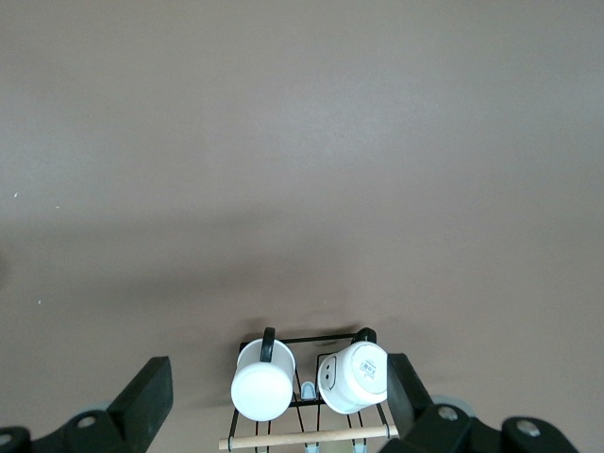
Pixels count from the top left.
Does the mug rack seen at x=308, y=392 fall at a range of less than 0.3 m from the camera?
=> Nope
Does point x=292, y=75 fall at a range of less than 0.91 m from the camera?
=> Yep
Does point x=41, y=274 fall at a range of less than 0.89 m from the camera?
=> Yep
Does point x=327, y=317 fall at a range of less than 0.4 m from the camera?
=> Nope
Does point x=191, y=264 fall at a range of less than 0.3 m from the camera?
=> Nope
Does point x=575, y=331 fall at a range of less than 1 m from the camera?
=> Yep
